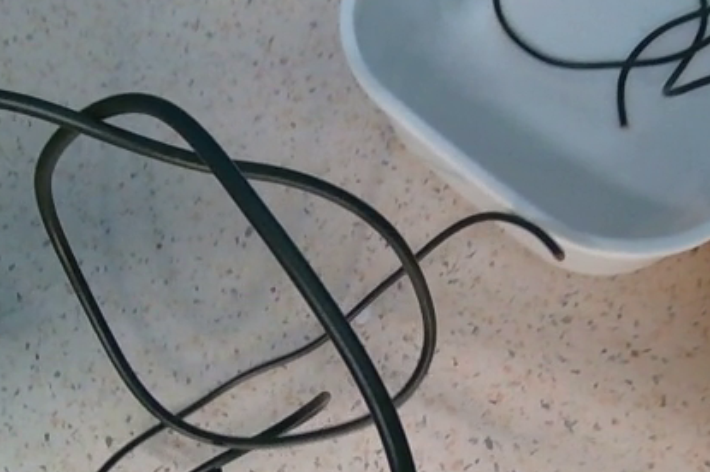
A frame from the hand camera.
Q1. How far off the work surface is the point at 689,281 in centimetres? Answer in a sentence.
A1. It's 0.0 cm up.

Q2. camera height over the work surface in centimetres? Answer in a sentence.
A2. The camera is at 26.6 cm.

